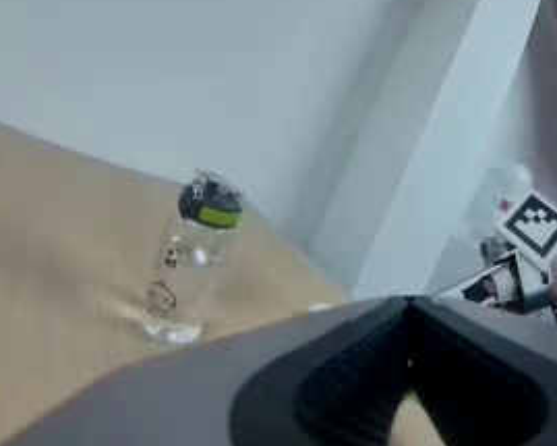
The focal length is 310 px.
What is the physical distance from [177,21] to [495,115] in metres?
1.12

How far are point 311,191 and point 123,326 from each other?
29.99 inches

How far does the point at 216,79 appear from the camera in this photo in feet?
2.34

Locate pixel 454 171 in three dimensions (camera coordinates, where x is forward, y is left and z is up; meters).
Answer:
(0.962, -0.606, 0.167)

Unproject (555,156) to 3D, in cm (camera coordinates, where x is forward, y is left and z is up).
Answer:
(221.0, -268.0, 55.0)

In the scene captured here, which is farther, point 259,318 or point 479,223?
point 479,223

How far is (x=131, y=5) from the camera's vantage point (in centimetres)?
55.6

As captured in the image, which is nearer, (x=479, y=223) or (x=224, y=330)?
(x=224, y=330)

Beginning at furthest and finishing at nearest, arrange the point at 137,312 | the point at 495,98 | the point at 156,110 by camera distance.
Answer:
the point at 495,98 > the point at 156,110 > the point at 137,312

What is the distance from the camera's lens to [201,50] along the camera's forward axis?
66.5 centimetres

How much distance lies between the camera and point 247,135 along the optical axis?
81.9cm

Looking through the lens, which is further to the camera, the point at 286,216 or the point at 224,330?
the point at 286,216

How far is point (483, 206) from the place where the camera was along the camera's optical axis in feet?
3.98

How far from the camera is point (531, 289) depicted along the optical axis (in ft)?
0.70

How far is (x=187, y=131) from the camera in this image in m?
0.75

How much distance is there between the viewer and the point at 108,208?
50.5cm

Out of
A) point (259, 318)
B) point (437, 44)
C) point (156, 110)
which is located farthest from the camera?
point (437, 44)

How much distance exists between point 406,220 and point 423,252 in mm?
201

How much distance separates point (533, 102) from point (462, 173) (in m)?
1.37

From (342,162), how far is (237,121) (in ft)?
1.27

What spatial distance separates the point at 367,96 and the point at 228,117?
459 mm

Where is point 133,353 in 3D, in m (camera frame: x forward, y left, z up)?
(0.282, 0.129, -0.114)

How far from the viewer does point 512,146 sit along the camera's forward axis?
1.64 metres
